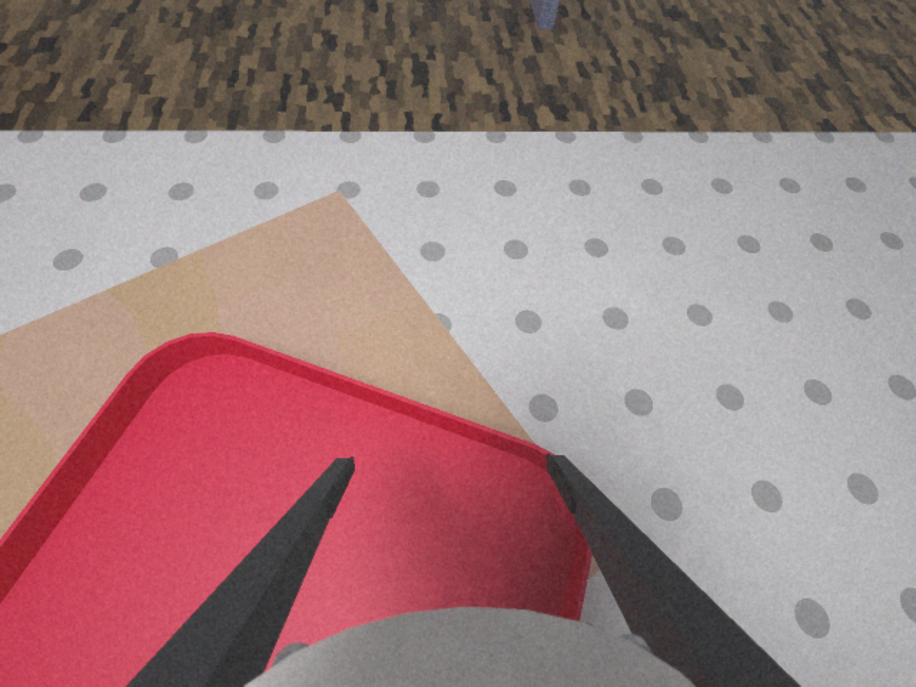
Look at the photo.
After a 30 mm push forward along its pointing axis, is the end effector still shy of the tray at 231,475?
A) Yes B) No
Answer: A) Yes
Must the jaws be moved left so they line up with the tray?
A) No B) Yes
Answer: B) Yes
How far is the surface at 415,345 from me, looking through this camera?
A) 264 mm B) 780 mm C) 1341 mm D) 453 mm
Answer: A) 264 mm
From the tips of the fingers, how far forward along the approach axis is the surface at 531,481?
A) 35 mm B) 68 mm C) 18 mm D) 133 mm
Answer: B) 68 mm
